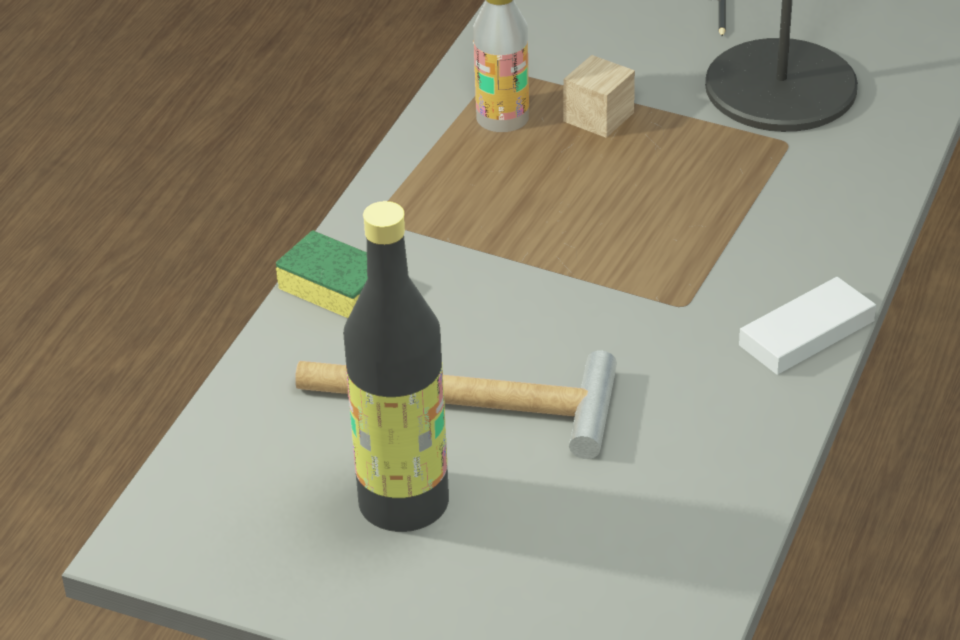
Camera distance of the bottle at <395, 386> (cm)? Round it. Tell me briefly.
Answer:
It's about 173 cm away.
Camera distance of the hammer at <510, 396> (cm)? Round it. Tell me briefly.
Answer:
It's about 193 cm away.
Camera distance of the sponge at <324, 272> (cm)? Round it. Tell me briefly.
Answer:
It's about 205 cm away.
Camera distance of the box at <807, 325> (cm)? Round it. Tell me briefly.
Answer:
It's about 199 cm away.
